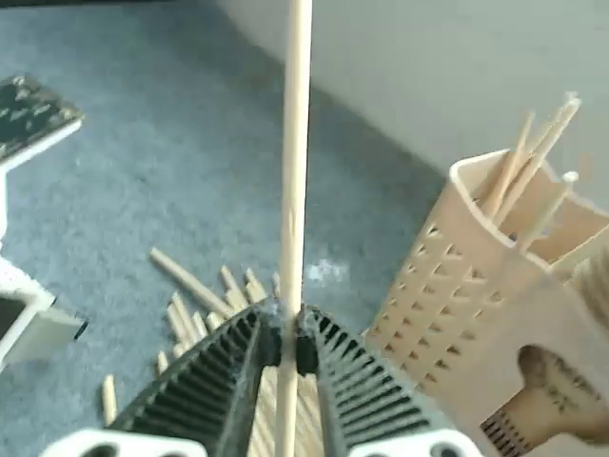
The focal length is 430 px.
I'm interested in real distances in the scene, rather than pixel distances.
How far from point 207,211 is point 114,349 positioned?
5.67 inches

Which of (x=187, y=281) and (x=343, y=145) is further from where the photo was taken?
(x=343, y=145)

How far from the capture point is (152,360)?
0.275m

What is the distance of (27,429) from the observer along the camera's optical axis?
9.05 inches

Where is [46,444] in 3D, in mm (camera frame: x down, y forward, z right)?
(115, 228, -144)

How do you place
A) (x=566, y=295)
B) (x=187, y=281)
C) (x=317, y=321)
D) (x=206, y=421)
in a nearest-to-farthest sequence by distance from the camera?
(x=206, y=421), (x=317, y=321), (x=566, y=295), (x=187, y=281)

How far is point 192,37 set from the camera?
60.3 cm

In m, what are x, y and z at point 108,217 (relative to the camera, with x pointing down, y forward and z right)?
(-0.009, 0.348, -0.168)

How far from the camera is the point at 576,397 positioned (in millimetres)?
189

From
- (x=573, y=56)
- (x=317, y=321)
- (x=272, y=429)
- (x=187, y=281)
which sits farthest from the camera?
(x=573, y=56)

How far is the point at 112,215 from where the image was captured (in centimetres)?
35.0

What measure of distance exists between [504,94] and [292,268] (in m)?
0.408

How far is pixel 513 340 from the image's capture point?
20.5cm

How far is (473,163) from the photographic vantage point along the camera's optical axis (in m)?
0.226

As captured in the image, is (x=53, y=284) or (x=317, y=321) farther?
(x=53, y=284)

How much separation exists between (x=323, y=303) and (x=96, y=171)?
0.231 meters

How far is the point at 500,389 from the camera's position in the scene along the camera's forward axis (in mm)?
218

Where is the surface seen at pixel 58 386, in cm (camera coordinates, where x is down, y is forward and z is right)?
(9.1, 25.0, -15.0)

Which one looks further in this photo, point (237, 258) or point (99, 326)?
point (237, 258)

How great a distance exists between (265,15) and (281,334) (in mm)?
602

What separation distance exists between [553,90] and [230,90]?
355mm

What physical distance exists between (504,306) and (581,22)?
0.308m

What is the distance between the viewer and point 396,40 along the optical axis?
498 millimetres
